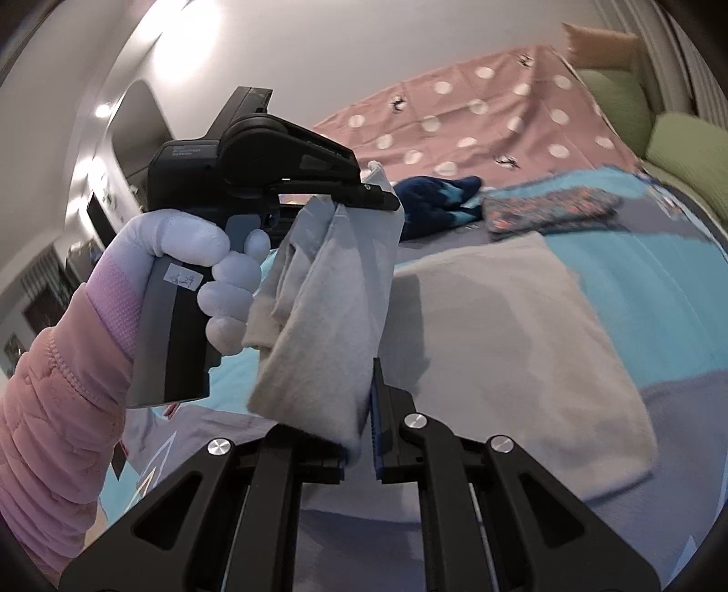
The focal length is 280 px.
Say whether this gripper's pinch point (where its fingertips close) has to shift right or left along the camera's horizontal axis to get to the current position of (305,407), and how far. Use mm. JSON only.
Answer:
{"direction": "left", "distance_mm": 19}

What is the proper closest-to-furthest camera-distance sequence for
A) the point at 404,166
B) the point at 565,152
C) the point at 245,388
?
the point at 245,388
the point at 565,152
the point at 404,166

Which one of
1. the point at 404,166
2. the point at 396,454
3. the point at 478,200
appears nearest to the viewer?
the point at 396,454

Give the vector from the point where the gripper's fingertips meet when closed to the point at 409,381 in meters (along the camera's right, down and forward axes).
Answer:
(0.038, 0.034, 0.091)

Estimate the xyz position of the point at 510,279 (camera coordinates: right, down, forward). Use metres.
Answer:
(0.155, -0.017, 0.261)

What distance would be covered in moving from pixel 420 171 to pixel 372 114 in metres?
0.43

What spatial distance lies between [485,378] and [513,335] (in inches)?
1.87

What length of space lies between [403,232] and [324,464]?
413 mm

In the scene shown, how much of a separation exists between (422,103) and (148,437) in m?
1.31

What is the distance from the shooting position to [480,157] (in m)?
0.74

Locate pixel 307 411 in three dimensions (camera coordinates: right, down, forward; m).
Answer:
(-0.017, 0.037, 0.082)

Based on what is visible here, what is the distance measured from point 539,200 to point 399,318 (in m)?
0.31

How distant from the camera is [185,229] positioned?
0.366 feet

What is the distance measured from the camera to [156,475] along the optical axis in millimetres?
235

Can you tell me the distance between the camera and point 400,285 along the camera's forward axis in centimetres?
33.9

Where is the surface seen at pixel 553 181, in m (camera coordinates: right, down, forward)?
(0.497, -0.298, 0.554)

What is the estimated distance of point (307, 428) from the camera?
0.08 meters

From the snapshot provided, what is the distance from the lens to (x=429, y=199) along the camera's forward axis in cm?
42.8

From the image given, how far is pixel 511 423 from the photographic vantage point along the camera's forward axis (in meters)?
0.15

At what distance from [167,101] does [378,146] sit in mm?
1727

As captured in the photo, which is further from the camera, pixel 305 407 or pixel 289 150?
pixel 289 150

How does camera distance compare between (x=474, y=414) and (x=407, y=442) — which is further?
(x=474, y=414)

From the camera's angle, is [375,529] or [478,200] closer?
[375,529]

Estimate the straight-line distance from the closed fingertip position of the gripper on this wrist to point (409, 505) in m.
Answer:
0.10

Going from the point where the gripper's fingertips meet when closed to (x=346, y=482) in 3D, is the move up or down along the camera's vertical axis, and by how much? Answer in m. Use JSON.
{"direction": "down", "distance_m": 0.095}

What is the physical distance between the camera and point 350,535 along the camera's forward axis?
0.429 feet

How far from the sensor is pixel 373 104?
0.99 meters
